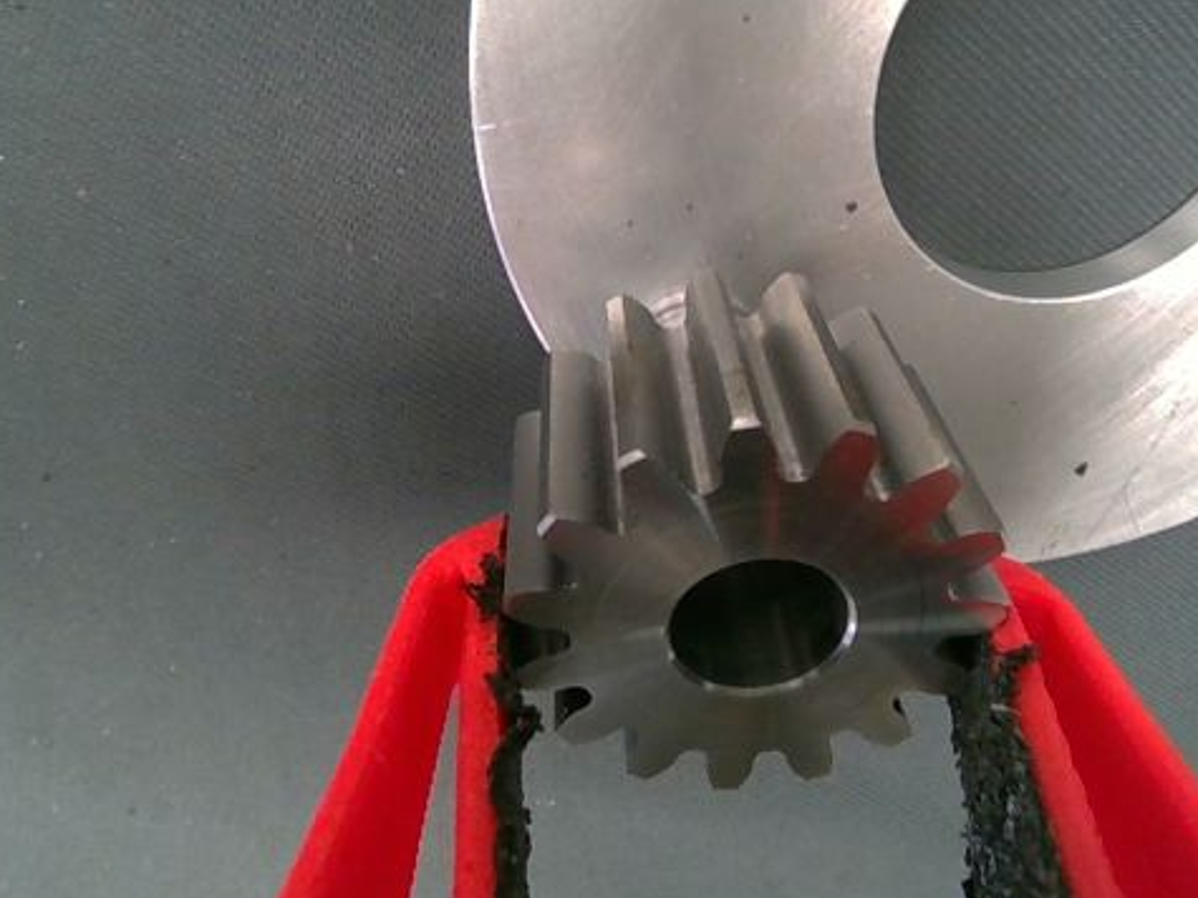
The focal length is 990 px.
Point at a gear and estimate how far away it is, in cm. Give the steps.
Pixel: (750, 546)
Opposite edges: (510, 530), (994, 530)
Apparent span = 994 − 510 = 484 px
True span ≈ 3.9 cm
Depth = focal length × true span ÷ apparent span = 990 × 3.9 ÷ 484 = 8.0 cm
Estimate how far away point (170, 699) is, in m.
0.15
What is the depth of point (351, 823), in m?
0.06
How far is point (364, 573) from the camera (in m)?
0.14
